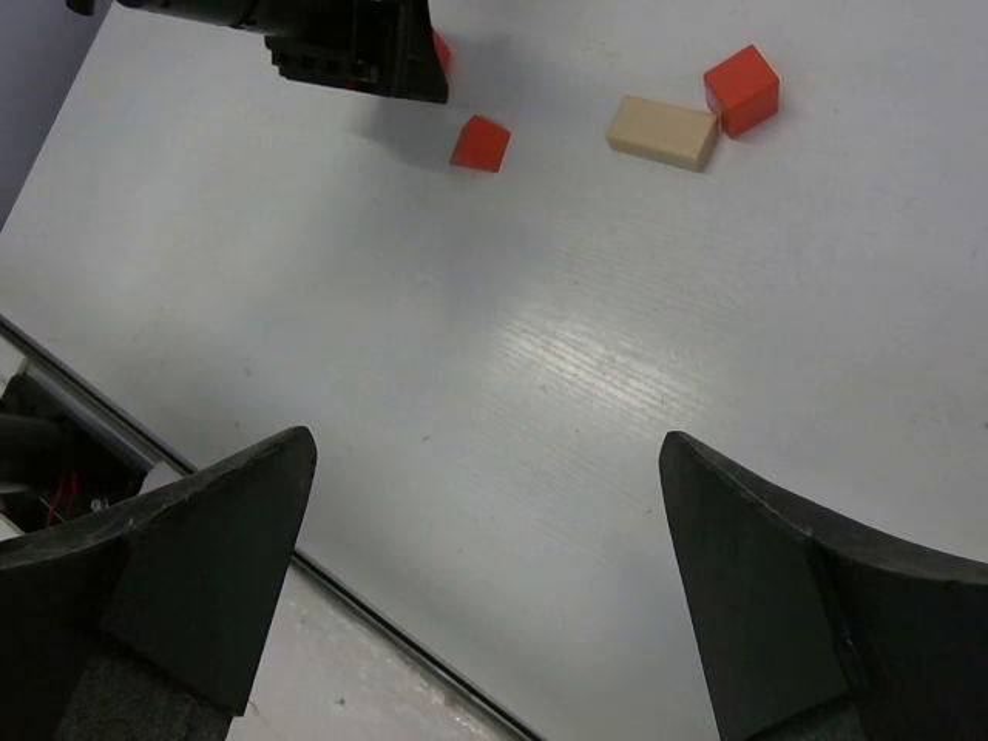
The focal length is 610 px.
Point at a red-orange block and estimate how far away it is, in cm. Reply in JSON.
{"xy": [743, 84], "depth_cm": 31.7}
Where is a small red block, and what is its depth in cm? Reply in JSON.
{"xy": [482, 145], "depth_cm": 40.1}
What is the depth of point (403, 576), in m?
0.372
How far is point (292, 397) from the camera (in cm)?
43.1
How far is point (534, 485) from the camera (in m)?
0.351
